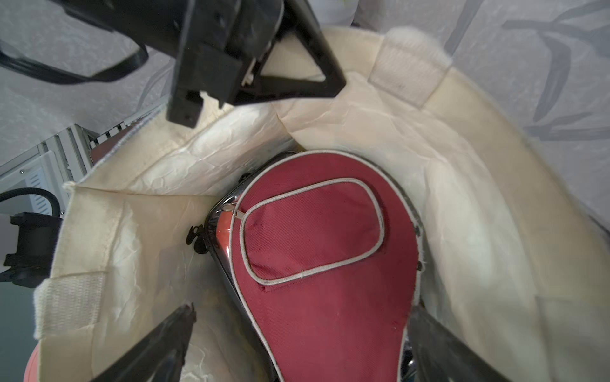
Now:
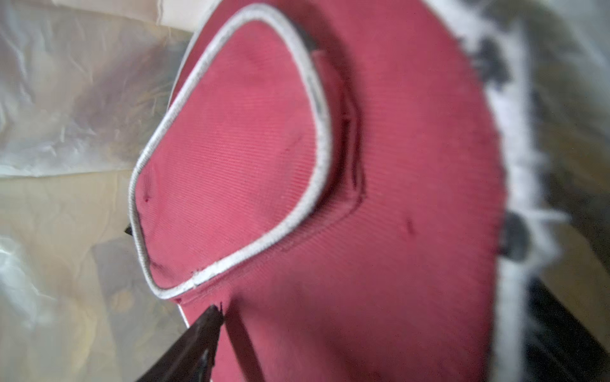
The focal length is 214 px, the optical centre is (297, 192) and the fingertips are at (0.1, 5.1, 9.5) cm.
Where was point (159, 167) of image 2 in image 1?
[269, 212]
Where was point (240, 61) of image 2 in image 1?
[346, 192]
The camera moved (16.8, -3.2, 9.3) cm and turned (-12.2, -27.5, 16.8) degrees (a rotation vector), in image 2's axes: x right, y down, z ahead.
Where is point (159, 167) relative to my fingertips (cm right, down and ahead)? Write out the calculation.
Match in image 1: (269, 212)
Lens distortion: small
With the camera's turn undone = (269, 212) rotated by (12.2, 27.5, -16.8) degrees = (374, 158)
Disparity in x = 374 − 159 = 215 px
Pixels from centre = 374 − 297 = 77 px
Depth = (focal length × move right − pixels from centre × move ahead) ÷ disparity = (214 × 16.8 − 77 × 9.3) ÷ 215 = (3595.2 − 716.1) ÷ 215 = 2879.1 ÷ 215 = 13.4 cm
Right of the camera ≈ -8.7 cm
Down from the camera ≈ -1.4 cm
Offset = (right, down, depth) − fingertips = (-8.7, -1.4, 13.4) − (0.1, 5.1, 9.5) = (-8.8, -6.5, 3.9) cm
If I closed now, would that point be between the fingertips? no
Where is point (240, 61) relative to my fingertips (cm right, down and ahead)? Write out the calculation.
Match in image 1: (346, 192)
Lens distortion: small
With the camera's turn undone = (346, 192) rotated by (12.2, 27.5, -16.8) degrees = (471, 101)
Disparity in x = 471 − 240 = 231 px
Pixels from centre = 471 − 297 = 174 px
Depth = (focal length × move right − pixels from centre × move ahead) ÷ disparity = (214 × 16.8 − 174 × 9.3) ÷ 231 = (3595.2 − 1618.2) ÷ 231 = 1977 ÷ 231 = 8.6 cm
Right of the camera ≈ -2.3 cm
Down from the camera ≈ -4.9 cm
Offset = (right, down, depth) − fingertips = (-2.3, -4.9, 8.6) − (0.1, 5.1, 9.5) = (-2.4, -10.0, -0.9) cm
If I closed now, would that point be between the fingertips? no
